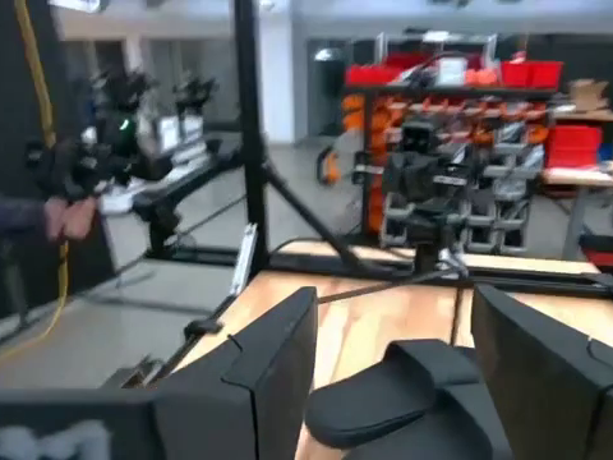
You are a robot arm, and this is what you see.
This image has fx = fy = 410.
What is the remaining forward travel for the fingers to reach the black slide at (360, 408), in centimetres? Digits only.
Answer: 23.7
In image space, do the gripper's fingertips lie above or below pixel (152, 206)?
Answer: below
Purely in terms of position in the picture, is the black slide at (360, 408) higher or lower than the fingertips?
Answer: lower
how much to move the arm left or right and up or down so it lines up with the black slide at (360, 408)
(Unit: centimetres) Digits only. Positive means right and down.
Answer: -0.3, 26.1
